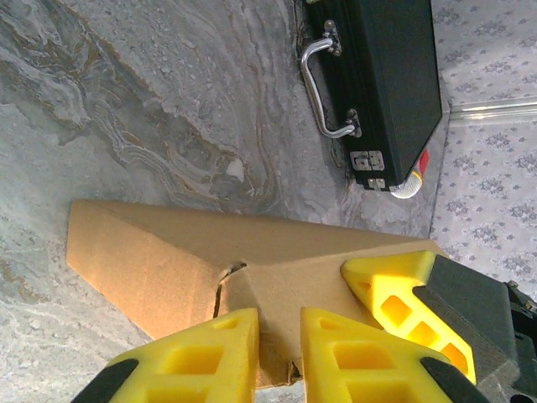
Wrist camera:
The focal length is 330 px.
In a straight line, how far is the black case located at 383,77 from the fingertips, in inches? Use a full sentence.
Distance from the claw tips to the black case located at 383,77 is estimated at 12.7 in.
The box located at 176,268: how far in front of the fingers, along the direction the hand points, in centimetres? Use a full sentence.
Measured along the approach axis, the fingertips are short of the box located at 176,268 by 2.7 cm.
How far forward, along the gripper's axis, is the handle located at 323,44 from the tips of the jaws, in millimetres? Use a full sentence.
For the fingertips to be even with the handle located at 323,44, the arm must advance 293 mm.
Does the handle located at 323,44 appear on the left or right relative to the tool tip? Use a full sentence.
To center on the handle located at 323,44, the arm must translate right.
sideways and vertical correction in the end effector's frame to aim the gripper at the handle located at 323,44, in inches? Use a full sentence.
In the tool frame, pointing the fingers straight at the handle located at 323,44 calls for a shift of 1.8 in to the right and 2.9 in up.
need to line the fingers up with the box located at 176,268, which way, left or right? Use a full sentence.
The side of the gripper that the box located at 176,268 is on is the left.
